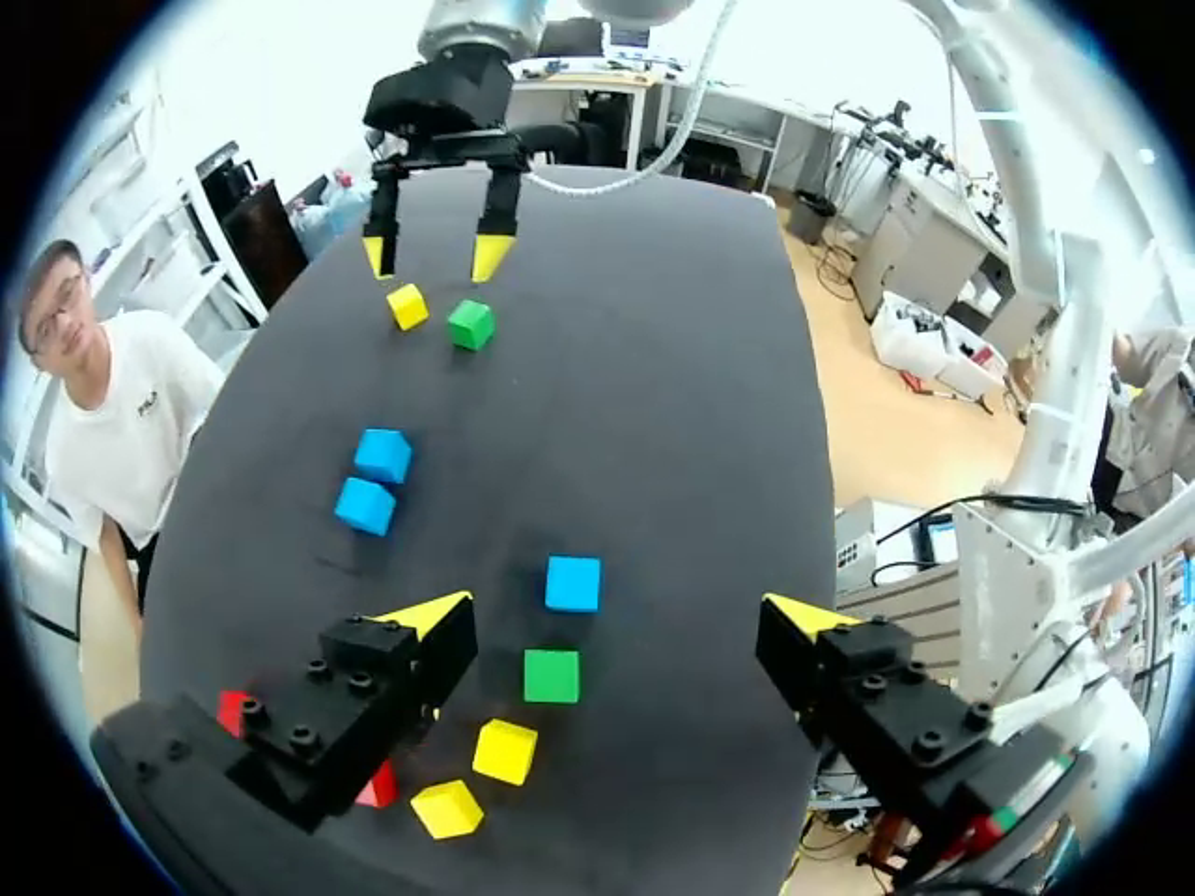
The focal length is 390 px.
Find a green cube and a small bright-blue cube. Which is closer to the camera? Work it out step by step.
Green cube: pixel (549, 671), depth ≈ 19.4 cm
Small bright-blue cube: pixel (574, 577), depth ≈ 22.0 cm
Comparison: 19.4 < 22.0
Answer: green cube
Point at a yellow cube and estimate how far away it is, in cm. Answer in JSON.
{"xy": [505, 755], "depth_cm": 16.7}
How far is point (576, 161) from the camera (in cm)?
151.7
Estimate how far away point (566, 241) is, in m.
0.422
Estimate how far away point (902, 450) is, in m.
1.236
